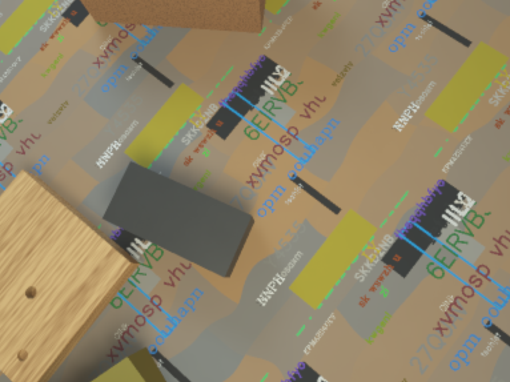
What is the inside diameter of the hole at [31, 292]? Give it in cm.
Approximately 1.0 centimeters
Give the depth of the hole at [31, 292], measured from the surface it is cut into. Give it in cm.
Approximately 1.2 centimeters
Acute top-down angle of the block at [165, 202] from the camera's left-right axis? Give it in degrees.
Approximately 24 deg
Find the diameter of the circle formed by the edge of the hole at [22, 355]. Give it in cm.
Approximately 0.9 centimeters
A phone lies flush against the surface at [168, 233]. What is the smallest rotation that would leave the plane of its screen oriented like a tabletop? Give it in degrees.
Approximately 0 deg
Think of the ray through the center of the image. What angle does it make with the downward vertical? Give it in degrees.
Approximately 9 deg
